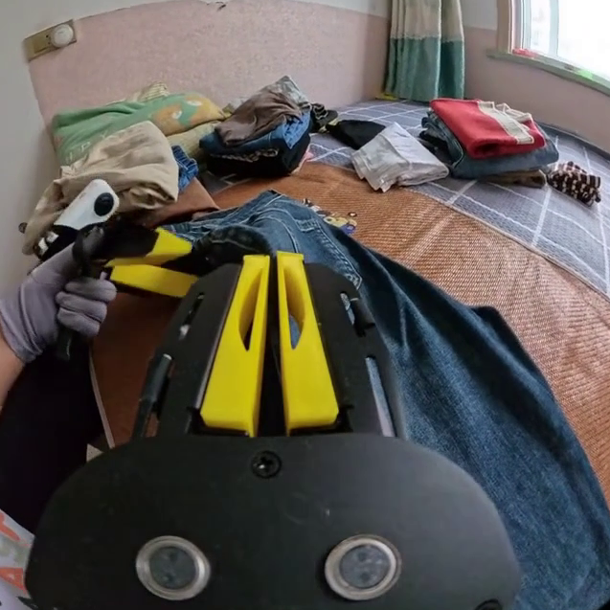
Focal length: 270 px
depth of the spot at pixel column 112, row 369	42 cm
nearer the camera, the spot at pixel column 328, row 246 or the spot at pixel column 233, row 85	the spot at pixel column 328, row 246
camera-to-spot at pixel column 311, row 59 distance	140 cm
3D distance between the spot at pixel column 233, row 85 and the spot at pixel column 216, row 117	60 cm
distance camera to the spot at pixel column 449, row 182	78 cm
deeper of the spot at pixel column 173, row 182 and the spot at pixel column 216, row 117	the spot at pixel column 216, row 117
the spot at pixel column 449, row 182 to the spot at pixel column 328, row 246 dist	58 cm
